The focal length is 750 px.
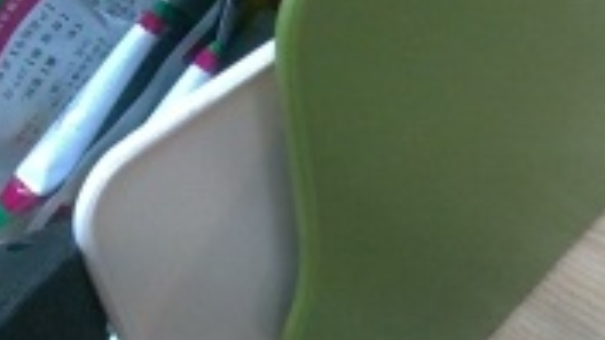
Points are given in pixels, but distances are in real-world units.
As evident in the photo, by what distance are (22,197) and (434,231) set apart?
0.268ft

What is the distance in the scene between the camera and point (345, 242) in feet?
0.39

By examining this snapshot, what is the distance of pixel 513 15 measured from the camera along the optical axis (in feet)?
0.41

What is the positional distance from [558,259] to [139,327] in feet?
0.47

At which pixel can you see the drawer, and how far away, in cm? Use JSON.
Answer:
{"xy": [204, 283], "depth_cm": 9.7}

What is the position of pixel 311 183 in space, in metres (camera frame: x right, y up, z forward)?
(0.001, -0.002, 0.097)

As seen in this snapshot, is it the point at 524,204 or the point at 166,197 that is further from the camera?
the point at 524,204

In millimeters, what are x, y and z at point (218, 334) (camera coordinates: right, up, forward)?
(-12, -23, 105)

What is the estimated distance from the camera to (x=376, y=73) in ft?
0.34

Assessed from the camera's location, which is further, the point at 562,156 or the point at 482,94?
the point at 562,156

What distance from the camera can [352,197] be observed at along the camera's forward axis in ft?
0.37

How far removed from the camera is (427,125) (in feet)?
0.40

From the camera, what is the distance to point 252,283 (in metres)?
0.10

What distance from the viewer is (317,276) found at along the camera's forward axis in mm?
110

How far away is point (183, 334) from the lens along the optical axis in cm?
9.9

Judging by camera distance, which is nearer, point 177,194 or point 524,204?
point 177,194

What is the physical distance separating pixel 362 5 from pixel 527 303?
12.8cm

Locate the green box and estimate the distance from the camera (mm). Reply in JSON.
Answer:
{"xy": [496, 77], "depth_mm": 129}
